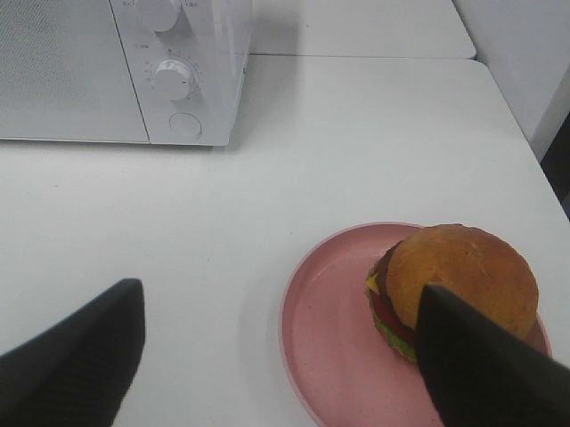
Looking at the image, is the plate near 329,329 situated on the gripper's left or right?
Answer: right
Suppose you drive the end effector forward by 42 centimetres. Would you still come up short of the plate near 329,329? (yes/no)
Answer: no
